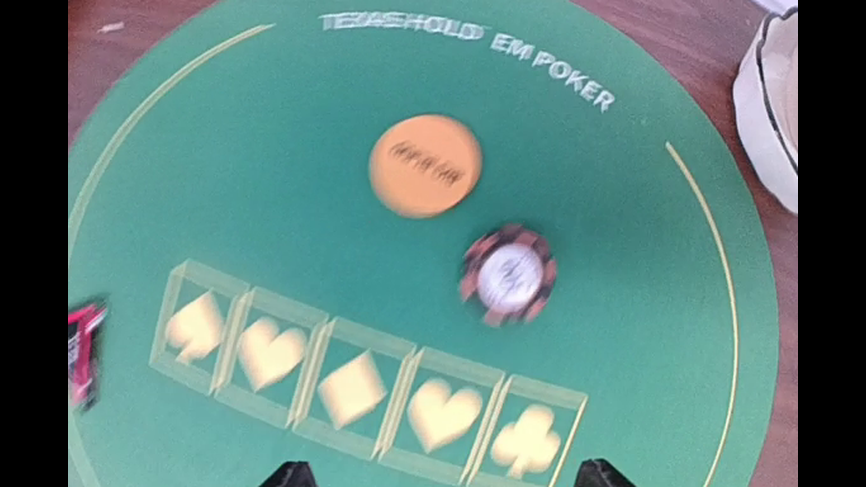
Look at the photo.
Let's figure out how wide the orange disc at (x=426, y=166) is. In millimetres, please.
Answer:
55 mm
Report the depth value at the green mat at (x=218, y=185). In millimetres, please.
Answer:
207 mm
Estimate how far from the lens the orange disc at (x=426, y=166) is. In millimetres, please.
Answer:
206 mm
